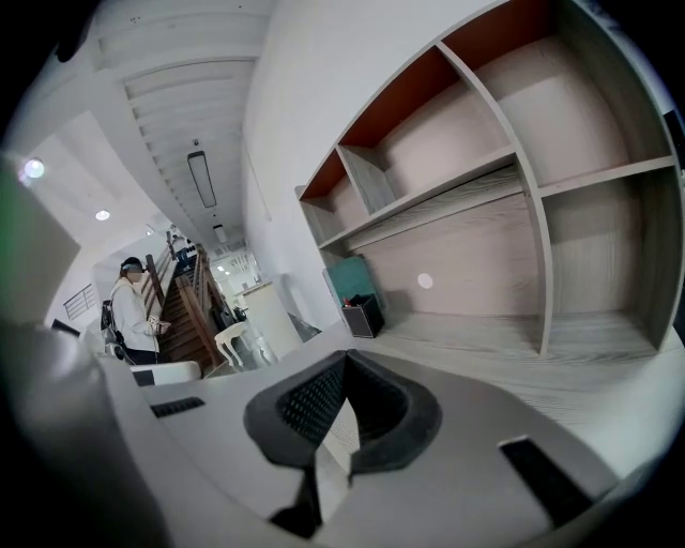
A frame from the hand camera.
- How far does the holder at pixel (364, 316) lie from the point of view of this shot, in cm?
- 47.1 cm
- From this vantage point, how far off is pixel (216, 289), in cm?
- 324.2 cm
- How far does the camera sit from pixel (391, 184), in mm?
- 419 mm
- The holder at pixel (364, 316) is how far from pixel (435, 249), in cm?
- 27.4 cm
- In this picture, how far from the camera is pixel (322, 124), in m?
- 0.495 m
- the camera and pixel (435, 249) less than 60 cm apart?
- yes
